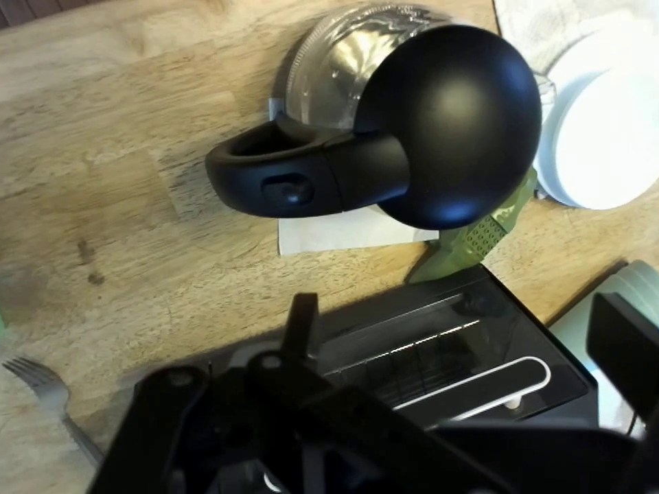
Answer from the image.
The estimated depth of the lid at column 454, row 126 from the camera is 0.270 meters.
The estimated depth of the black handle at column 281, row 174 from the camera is 0.280 meters.
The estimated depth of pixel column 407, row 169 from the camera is 0.279 meters.
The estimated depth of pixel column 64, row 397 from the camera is 0.499 meters.
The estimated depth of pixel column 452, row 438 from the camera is 0.091 meters.
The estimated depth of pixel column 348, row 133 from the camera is 0.279 meters.
